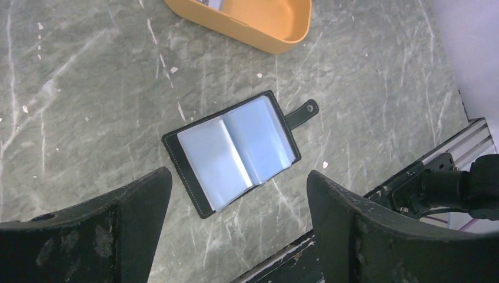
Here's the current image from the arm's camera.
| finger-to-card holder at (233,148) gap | 6.1 in |
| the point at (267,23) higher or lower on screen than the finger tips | higher |
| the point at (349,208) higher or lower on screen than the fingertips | lower |
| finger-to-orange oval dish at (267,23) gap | 10.8 in |
